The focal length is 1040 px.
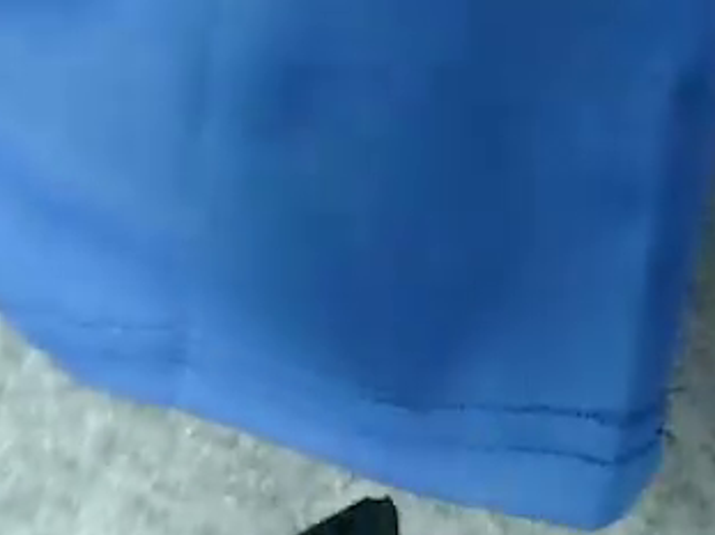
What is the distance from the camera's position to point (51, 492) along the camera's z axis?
0.548 feet

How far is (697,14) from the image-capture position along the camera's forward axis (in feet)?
0.406

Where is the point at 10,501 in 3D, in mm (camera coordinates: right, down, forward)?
(-54, 37, 168)

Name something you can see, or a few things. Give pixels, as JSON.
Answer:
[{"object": "blue shirt", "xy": [332, 152]}]

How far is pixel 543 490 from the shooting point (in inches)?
5.32

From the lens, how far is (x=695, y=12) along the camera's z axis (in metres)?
0.124

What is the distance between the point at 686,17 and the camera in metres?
0.124

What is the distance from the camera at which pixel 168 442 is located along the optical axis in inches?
6.39

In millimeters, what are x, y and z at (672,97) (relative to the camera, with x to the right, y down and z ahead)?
(38, -20, 125)

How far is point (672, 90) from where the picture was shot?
125 mm

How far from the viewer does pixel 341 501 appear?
16.0 cm
